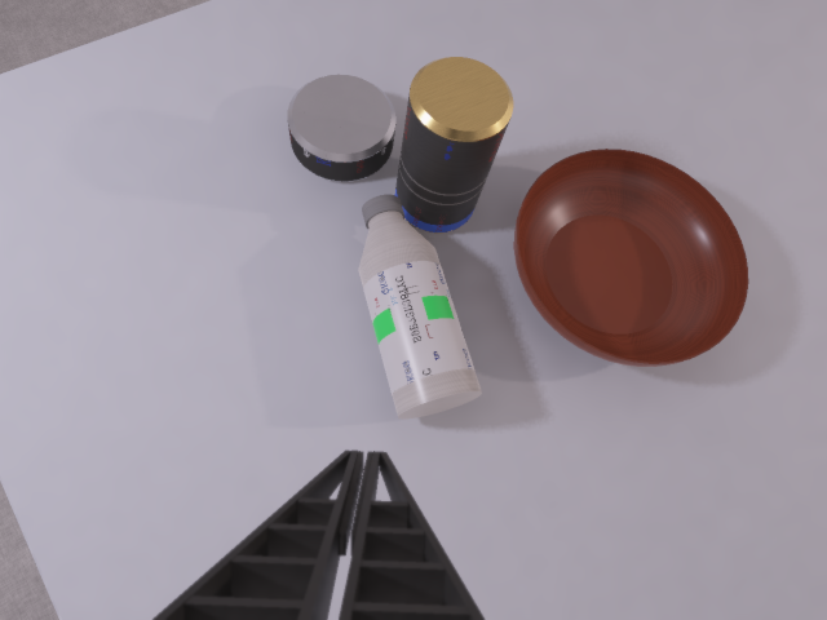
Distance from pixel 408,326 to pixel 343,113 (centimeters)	19.0
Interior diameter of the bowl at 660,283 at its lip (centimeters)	17.2
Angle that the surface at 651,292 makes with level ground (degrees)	0
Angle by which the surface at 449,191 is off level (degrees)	90
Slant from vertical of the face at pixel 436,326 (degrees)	77
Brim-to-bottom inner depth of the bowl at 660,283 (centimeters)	4.1
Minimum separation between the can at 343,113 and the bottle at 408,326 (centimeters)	4.1
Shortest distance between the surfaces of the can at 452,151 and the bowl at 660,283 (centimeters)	3.1
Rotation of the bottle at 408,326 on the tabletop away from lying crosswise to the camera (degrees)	74
